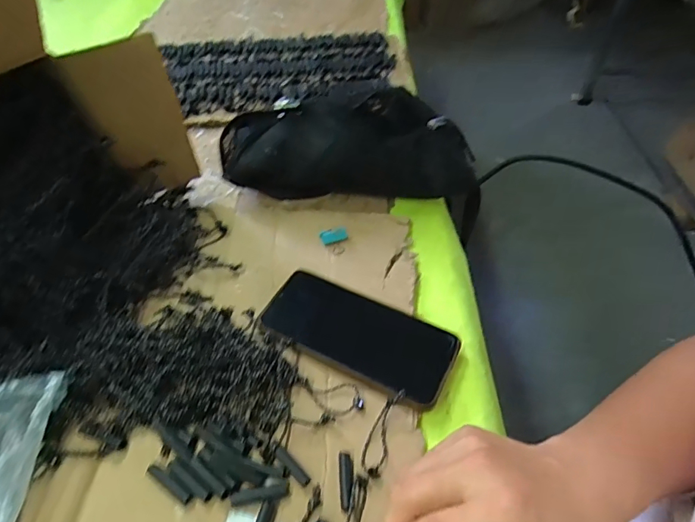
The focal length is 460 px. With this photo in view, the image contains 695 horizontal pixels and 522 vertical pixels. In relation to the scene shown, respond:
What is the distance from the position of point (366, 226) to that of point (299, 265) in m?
0.092

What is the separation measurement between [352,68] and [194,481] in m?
0.590

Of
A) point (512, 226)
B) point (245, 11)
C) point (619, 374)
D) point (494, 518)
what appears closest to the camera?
point (494, 518)

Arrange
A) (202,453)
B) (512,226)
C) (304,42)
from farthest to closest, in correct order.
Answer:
(512,226) > (304,42) > (202,453)

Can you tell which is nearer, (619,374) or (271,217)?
(271,217)

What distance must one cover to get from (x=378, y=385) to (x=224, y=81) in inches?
21.16

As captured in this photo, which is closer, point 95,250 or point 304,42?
point 95,250

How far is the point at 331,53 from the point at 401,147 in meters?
0.344

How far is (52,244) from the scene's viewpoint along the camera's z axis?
36.3 cm

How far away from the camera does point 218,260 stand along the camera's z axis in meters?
0.452

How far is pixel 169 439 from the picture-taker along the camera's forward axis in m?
0.321

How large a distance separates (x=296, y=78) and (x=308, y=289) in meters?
0.411

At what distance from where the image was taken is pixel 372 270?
44.9 centimetres

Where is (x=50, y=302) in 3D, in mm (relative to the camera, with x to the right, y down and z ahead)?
(-239, 33, 358)

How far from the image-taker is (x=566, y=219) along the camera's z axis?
187.0 cm

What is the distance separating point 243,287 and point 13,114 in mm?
238

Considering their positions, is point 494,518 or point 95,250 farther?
point 95,250

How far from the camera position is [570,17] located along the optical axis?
1.996 metres

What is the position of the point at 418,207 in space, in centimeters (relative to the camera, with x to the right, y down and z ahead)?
(7.8, -5.9, 51.1)

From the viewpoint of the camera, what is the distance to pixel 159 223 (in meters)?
0.440

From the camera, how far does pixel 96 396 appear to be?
33.5 cm

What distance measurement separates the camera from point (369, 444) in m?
0.334

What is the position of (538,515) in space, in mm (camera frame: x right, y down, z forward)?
(81, 108, 200)
